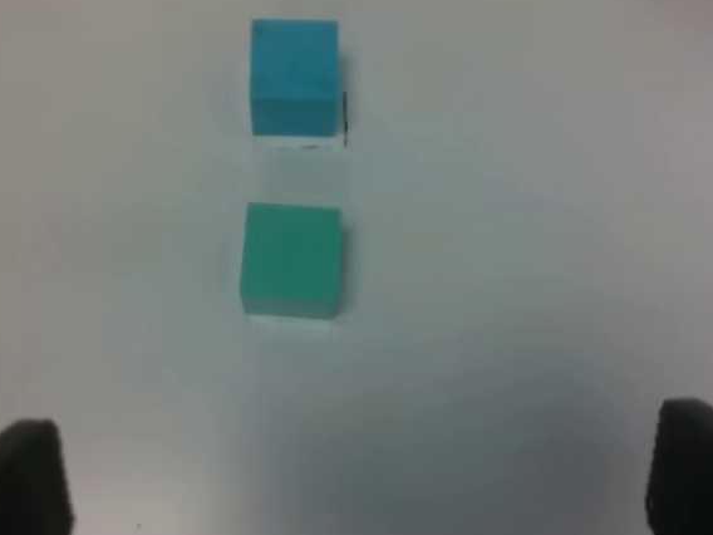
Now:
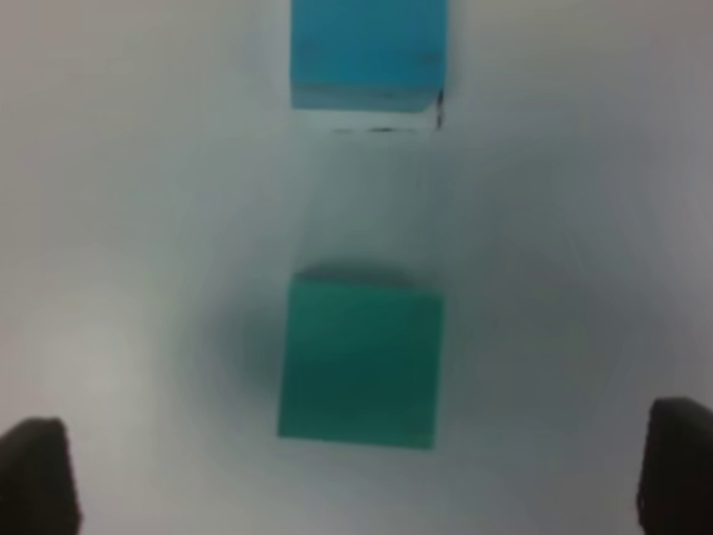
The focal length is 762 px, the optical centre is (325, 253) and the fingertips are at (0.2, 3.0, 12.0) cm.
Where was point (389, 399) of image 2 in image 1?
[307, 268]
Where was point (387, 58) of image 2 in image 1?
[305, 84]
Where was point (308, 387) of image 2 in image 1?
[256, 262]
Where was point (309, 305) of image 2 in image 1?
[258, 214]
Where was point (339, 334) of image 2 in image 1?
[276, 230]
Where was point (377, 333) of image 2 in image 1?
[299, 229]
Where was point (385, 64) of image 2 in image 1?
[305, 88]
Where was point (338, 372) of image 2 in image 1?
[275, 252]
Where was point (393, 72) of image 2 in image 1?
[309, 92]
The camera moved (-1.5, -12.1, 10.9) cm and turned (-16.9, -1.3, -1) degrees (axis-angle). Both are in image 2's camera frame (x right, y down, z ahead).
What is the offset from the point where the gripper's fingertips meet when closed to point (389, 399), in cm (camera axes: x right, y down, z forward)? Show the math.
Match in image 1: (307, 268)
Lens distortion: small
With the camera's turn undone = (307, 268) rotated by (16.9, 1.3, 1) degrees = (326, 38)
Parallax in y = 38 - 399 = -361 px
Pixels from centre = 38 - 253 = -215 px
Depth = (focal length × move down - pixels from centre × move ahead) / parallax = (762 × (-12.1) - (-215) × 10.9) / (-361) = (-9220.2 - (-2343.5)) / (-361) = -6876.7 / (-361) = 19.0 cm
Right of the camera = (x - centre x) × depth / focal length = (389 - 325) × 19.0 / 762 = 1.6 cm
Down from the camera = (y - centre y) × depth / focal length = (399 - 253) × 19.0 / 762 = 3.6 cm
From the fingertips = (right, down, depth) - fingertips = (1.6, 3.6, 19.0) - (0.2, 3.0, 12.0) = (1.4, 0.6, 7.0) cm
Between the fingers? no
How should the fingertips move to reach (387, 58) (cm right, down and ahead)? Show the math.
Match in image 1: (305, 84)
Lens distortion: small
With the camera's turn undone = (305, 84) rotated by (16.9, 1.3, 1) degrees = (326, -177)
Parallax in y = -177 - 58 = -235 px
Pixels from centre = -177 - 253 = -430 px
Depth = (focal length × move down - pixels from centre × move ahead) / parallax = (762 × (-12.1) - (-430) × 10.9) / (-235) = (-9220.2 - (-4687)) / (-235) = -4533.2 / (-235) = 19.3 cm
Right of the camera = (x - centre x) × depth / focal length = (387 - 325) × 19.3 / 762 = 1.6 cm
Down from the camera = (y - centre y) × depth / focal length = (58 - 253) × 19.3 / 762 = -4.9 cm
From the fingertips = (right, down, depth) - fingertips = (1.6, -4.9, 19.3) - (0.2, 3.0, 12.0) = (1.4, -7.9, 7.3) cm
Between the fingers? no
